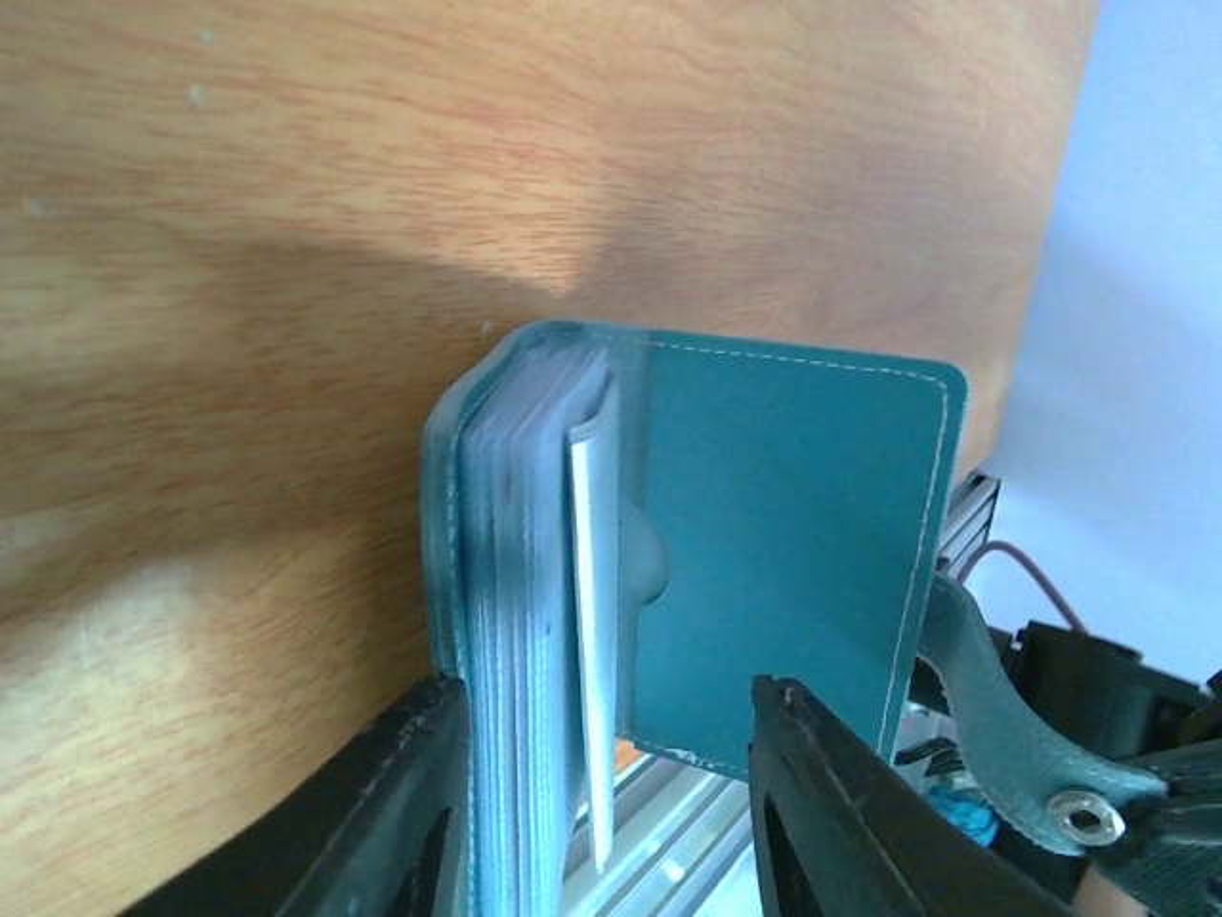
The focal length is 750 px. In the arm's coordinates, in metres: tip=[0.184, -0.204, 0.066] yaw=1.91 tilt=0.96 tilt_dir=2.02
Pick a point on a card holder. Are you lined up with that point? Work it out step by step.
Card holder: pixel (732, 497)
Going straight down, the gripper lands at: (474, 650)
Offset right in the image ≈ 0.060 m
Offset up in the image ≈ 0.005 m
Image right, in the arm's axes = (cos(yaw), sin(yaw)) = (cos(1.91), sin(1.91)) = (-0.333, 0.943)
Image up, in the arm's axes = (-sin(yaw), cos(yaw)) = (-0.943, -0.333)
Move = offset right × image right + offset up × image up = 0.060 × (-0.333, 0.943) + 0.005 × (-0.943, -0.333) = (-0.025, 0.055) m
Goal = tip + move = (0.184, -0.204) + (-0.025, 0.055) = (0.159, -0.149) m
Distance to move = √((-0.025)² + 0.055²) = 0.060 m
Lined up (within 0.02 m)? 0.060 ≥ 0.02, so no
